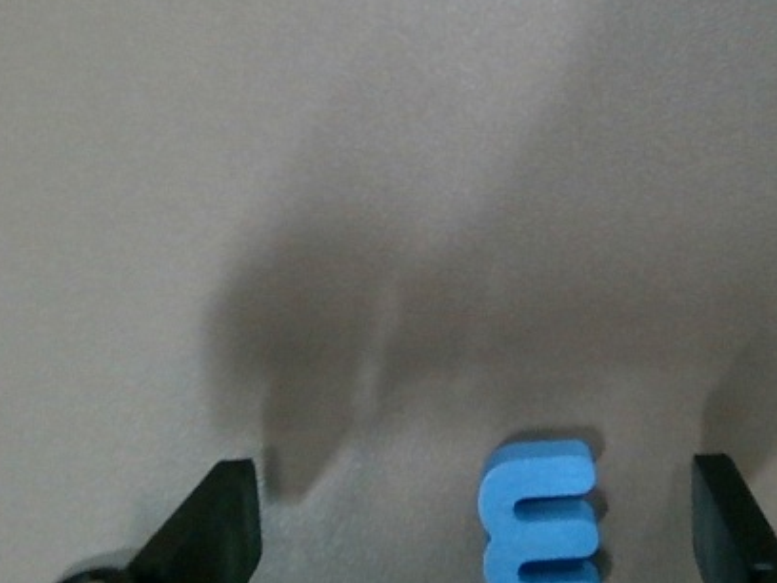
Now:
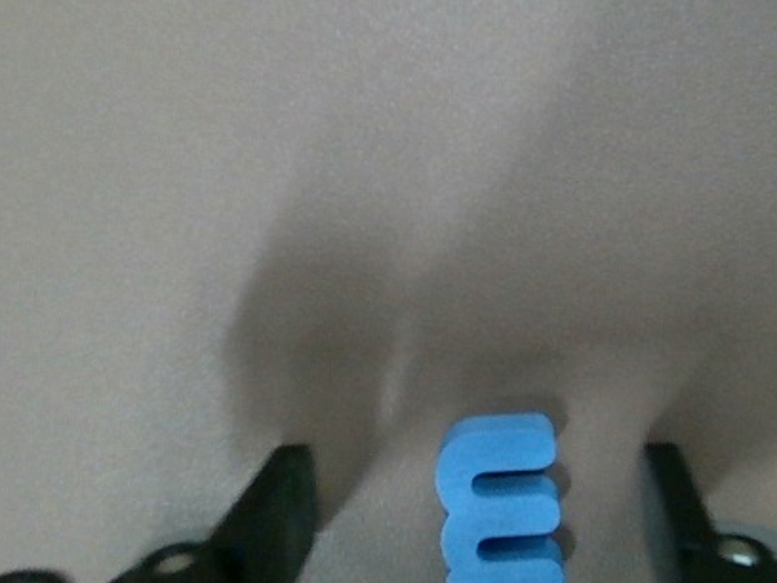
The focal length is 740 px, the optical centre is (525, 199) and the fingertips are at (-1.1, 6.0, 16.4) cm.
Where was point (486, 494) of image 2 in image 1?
[527, 519]
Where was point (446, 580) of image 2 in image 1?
out of view
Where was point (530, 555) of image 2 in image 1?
[569, 578]
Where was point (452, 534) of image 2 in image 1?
[494, 557]
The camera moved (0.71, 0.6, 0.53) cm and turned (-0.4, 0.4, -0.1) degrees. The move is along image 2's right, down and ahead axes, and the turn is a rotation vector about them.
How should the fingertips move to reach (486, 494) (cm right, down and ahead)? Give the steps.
Match in image 1: (527, 519)
Lens distortion: small
Corrected for the turn = (527, 519) rotated by (0.4, -0.4, 0.1) degrees = (521, 513)
Shift in x = 521 − 486 = 35 px
Pixels from centre = 521 − 525 = -4 px
Depth = (focal length × move right − pixels from centre × move ahead) ÷ shift = (740 × 0.71 − (-4) × 0.53) ÷ 35 = (525.4 − (-2.12)) ÷ 35 = 527.52 ÷ 35 = 15.1 cm
Right of the camera = (x − centre x) × depth ÷ focal length = (486 − 525) × 15.1 ÷ 740 = -0.8 cm
Down from the camera = (y − centre y) × depth ÷ focal length = (494 − 199) × 15.1 ÷ 740 = 6.0 cm
From the fingertips = (right, down, depth) − fingertips = (-0.8, 6.0, 15.1) − (-1.1, 6.0, 16.4) = (0.3, 0.0, -1.3) cm
Between the fingers? yes
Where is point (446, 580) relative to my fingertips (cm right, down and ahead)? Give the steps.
Match in image 1: out of view, so can't triangulate
Estimated depth ≈ 14.4 cm
Right of the camera = (x − centre x) × depth ÷ focal length = (446 − 525) × 14.4 ÷ 740 = -1.5 cm
Down from the camera = (y − centre y) × depth ÷ focal length = (580 − 199) × 14.4 ÷ 740 = 7.4 cm
From the fingertips = (right, down, depth) − fingertips = (-1.5, 7.4, 14.4) − (-1.1, 6.0, 16.4) = (-0.4, 1.4, -2.0) cm
Between the fingers? maybe
